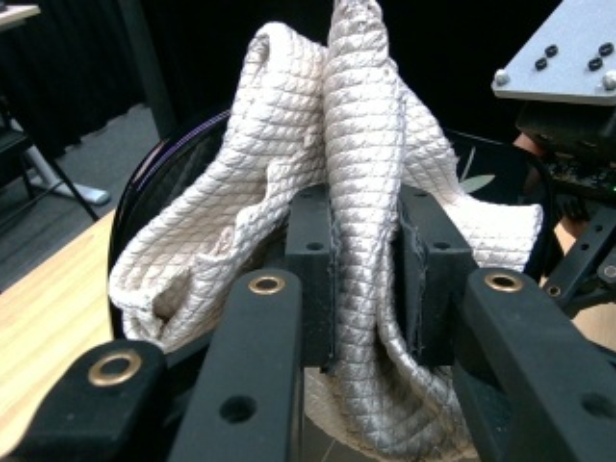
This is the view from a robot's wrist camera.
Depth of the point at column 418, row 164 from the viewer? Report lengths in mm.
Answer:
Roughly 113 mm from the viewpoint.
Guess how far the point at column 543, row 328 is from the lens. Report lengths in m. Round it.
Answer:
Roughly 0.06 m.
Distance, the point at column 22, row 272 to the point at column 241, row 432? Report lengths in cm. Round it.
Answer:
Close to 176 cm.
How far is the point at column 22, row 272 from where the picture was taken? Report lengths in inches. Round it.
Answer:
Close to 59 in.
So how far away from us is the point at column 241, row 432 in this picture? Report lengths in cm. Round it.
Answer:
5 cm from the camera.
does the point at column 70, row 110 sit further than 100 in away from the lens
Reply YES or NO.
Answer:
NO
